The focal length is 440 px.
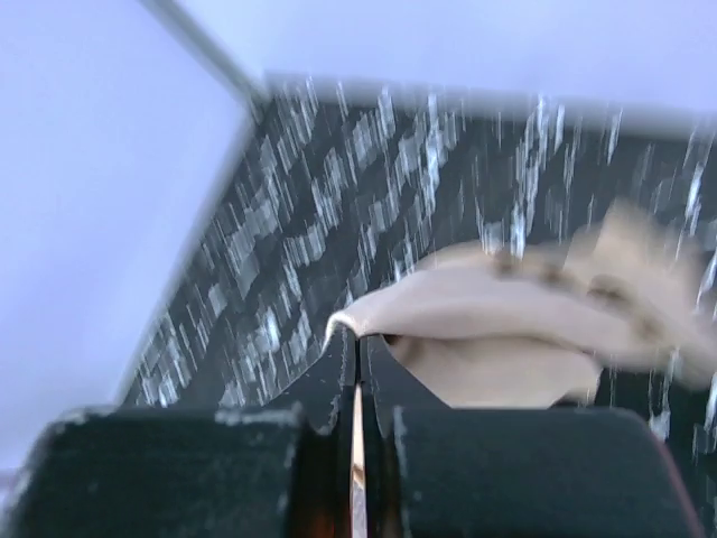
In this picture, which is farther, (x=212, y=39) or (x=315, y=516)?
(x=212, y=39)

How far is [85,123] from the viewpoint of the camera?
2.053 ft

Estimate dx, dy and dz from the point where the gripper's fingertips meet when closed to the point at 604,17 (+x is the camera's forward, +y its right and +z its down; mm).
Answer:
(268, 234, -266)

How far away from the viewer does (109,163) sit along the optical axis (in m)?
0.671

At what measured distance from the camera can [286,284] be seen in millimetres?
647

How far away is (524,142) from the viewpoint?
559 millimetres

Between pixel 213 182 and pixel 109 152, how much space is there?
0.540 feet

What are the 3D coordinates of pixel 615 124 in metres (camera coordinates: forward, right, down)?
(0.520, 0.302, -0.178)

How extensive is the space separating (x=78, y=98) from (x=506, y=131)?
592 millimetres

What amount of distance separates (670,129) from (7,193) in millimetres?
827

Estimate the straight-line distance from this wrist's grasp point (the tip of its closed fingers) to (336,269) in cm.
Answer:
47.2

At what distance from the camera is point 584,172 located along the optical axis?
51.9cm

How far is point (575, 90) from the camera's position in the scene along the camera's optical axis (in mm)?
534

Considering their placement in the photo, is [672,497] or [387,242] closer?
[672,497]

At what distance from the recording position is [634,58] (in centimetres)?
45.3

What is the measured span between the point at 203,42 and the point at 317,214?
0.366 meters

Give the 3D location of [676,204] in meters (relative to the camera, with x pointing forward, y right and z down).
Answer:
(0.471, 0.340, -0.075)

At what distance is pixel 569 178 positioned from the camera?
0.524 m

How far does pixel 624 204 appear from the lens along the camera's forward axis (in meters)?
0.492

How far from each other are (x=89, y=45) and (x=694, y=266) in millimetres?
798

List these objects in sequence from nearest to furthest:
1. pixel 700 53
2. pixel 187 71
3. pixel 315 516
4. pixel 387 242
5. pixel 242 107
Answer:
pixel 315 516, pixel 700 53, pixel 387 242, pixel 187 71, pixel 242 107

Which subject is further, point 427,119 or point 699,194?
point 427,119

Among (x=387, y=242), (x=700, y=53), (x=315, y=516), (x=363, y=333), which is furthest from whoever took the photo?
(x=387, y=242)

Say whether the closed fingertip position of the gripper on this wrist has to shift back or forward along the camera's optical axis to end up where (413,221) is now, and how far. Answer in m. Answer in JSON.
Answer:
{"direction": "forward", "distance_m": 0.442}

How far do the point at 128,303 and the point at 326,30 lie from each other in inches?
22.09

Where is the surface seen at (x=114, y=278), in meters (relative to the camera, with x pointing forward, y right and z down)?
(0.739, -0.421, 0.008)

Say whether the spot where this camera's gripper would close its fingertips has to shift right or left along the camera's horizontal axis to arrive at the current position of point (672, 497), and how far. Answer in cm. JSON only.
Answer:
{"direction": "right", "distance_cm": 2.3}
